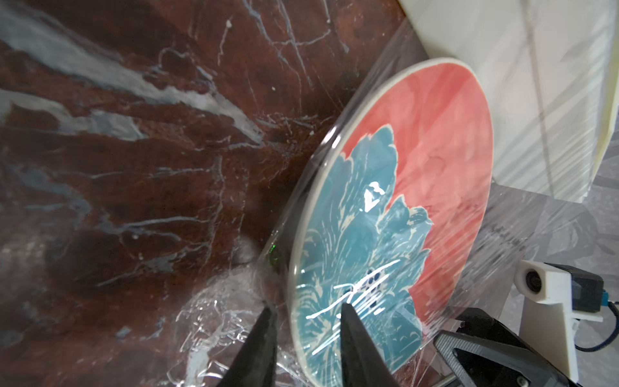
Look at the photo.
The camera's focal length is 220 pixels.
find the forward offset of the plastic wrap @ (216, 320) from the fingertips along the approach axis
=> approximately 10 millimetres
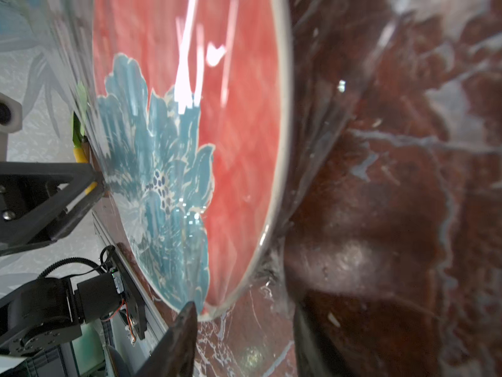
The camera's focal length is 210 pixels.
find the forward offset of the plate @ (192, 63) from the fingertips along the approach axis
=> approximately 49 millimetres
